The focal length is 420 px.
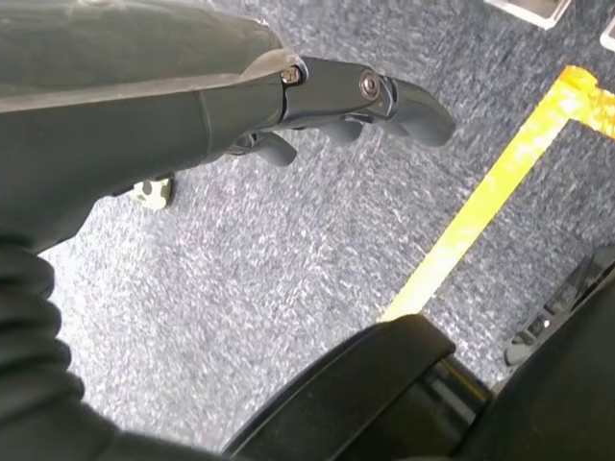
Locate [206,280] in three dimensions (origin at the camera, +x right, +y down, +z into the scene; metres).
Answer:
(-0.210, 0.105, 0.885)

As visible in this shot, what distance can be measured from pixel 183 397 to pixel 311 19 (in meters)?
0.816

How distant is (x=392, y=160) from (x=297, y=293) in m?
0.287

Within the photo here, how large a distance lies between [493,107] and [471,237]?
0.179 meters

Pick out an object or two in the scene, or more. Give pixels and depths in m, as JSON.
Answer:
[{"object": "carpet", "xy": [217, 278], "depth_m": 0.864}]

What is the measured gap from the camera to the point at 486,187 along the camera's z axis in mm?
553

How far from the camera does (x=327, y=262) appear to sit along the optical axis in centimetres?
70.3

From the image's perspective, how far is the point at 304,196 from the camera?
2.392ft

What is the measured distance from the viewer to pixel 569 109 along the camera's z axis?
49.1 centimetres

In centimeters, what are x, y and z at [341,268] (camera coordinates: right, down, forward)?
(5.7, 6.3, 68.8)

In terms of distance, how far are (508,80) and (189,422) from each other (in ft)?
2.973

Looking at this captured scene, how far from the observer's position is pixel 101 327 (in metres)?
1.128

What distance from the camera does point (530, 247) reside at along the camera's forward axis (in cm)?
52.3

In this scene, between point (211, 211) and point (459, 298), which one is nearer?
point (459, 298)

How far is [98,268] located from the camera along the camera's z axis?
1126mm

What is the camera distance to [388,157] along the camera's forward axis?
2.078ft

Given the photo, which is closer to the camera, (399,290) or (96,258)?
(399,290)

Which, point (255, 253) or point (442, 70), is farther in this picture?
point (255, 253)
